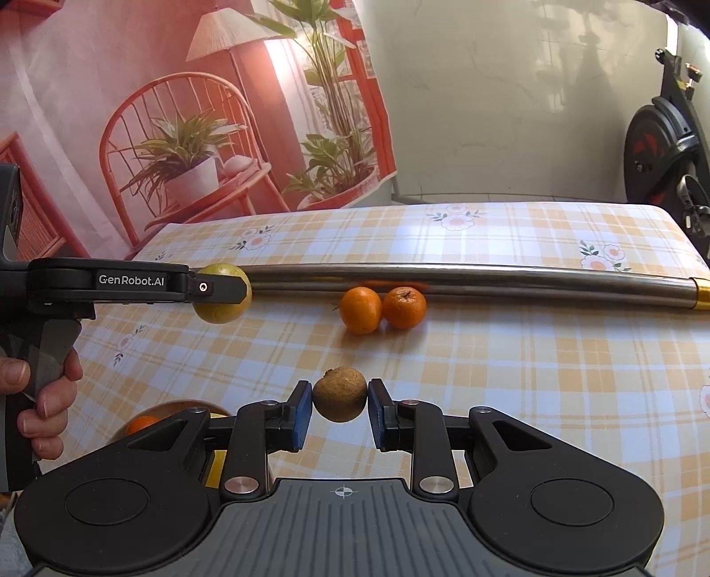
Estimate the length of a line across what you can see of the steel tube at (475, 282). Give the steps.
Real size ~ 2.7 cm
Opposite edges: (475, 296), (477, 264)
Apparent size = sqrt((477 - 475)**2 + (296 - 264)**2) = 32 px
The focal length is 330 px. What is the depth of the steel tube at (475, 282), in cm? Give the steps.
Distance from the camera = focal length * real size / apparent size = 330 * 2.7 / 32 = 27.8 cm
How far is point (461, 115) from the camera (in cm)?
105.8
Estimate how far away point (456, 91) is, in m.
0.991
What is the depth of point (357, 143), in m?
1.005
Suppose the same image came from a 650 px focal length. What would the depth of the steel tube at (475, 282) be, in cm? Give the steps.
Distance from the camera = focal length * real size / apparent size = 650 * 2.7 / 32 = 54.8 cm
